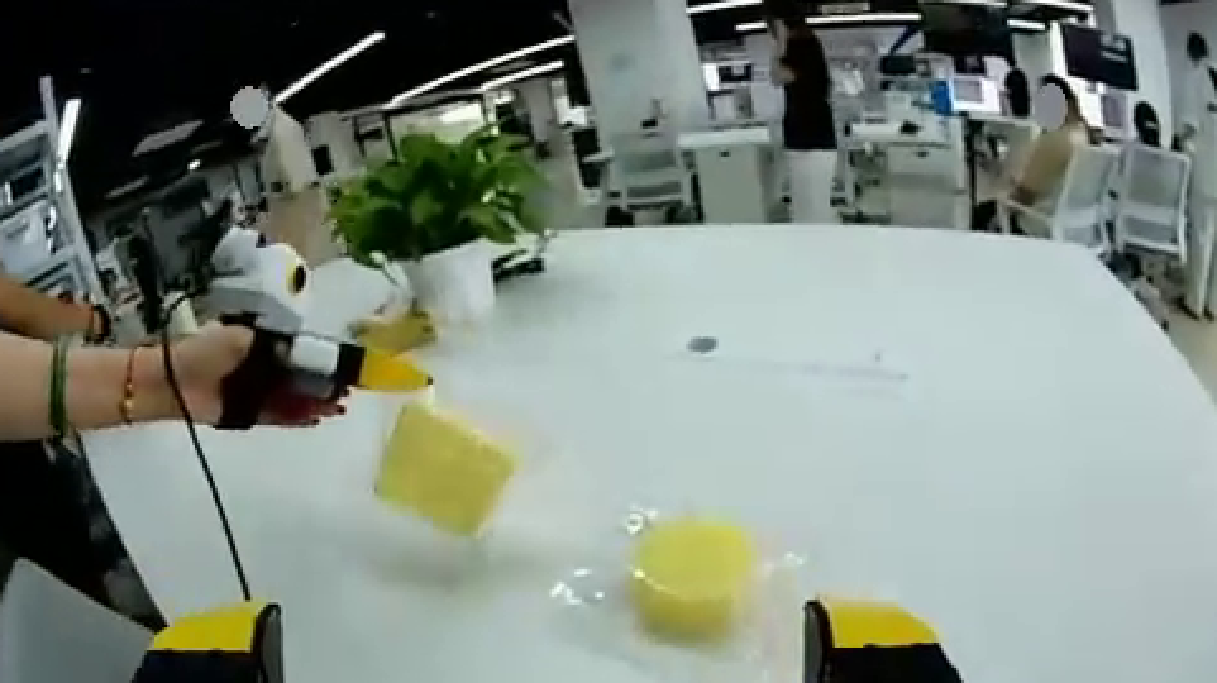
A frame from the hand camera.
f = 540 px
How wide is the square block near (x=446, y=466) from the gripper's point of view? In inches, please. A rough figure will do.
About 4 inches.
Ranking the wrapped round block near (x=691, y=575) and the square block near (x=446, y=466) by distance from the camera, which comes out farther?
The square block.
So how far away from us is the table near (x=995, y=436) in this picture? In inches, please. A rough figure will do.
About 13 inches.
